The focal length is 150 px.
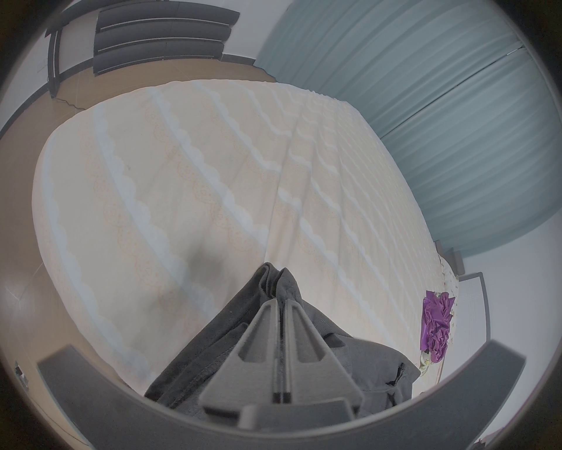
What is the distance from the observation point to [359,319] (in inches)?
7.61

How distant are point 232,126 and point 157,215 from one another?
0.152 meters

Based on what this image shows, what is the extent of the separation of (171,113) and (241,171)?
0.117m

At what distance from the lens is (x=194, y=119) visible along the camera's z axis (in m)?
0.150

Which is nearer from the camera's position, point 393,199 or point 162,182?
point 162,182

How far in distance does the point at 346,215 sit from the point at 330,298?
144mm

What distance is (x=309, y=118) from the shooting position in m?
0.320

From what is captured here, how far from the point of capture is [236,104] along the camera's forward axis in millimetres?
197

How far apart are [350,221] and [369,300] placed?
141 millimetres

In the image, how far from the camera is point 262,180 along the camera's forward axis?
0.589 feet

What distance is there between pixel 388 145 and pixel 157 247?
1.651 meters

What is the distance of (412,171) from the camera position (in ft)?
3.584

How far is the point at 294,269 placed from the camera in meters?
0.161

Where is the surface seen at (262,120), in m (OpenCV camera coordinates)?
(-0.029, -0.171, 0.220)

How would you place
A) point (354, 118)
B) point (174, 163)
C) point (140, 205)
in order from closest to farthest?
point (140, 205), point (174, 163), point (354, 118)

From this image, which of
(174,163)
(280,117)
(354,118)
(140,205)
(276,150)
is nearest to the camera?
(140,205)

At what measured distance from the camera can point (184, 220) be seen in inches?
4.65

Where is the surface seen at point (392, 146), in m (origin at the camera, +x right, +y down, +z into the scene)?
(1.017, -0.706, 1.089)

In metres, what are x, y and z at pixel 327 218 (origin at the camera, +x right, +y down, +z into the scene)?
(0.068, -0.009, 0.219)

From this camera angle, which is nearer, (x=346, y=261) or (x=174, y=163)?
(x=174, y=163)

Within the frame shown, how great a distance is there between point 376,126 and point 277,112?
4.528 feet

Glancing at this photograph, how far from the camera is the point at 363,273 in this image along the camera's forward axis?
231 millimetres

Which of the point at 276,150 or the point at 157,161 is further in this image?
the point at 276,150
